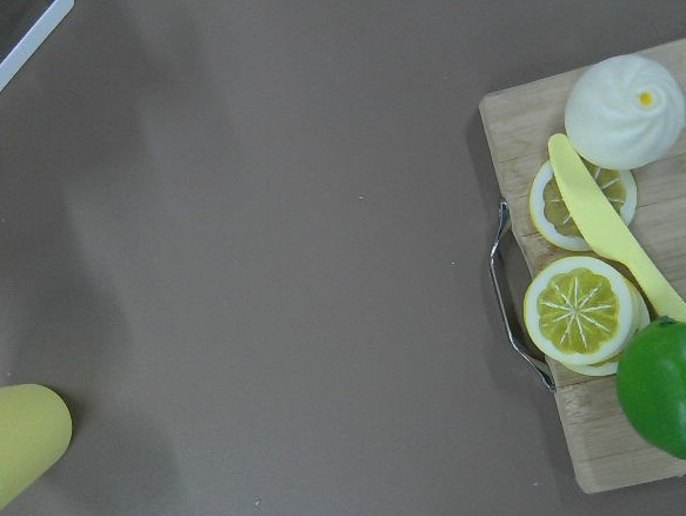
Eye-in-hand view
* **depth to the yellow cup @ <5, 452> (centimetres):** 29.5
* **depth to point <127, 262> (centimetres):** 36.1
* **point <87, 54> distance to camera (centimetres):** 36.2
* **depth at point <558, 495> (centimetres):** 33.0
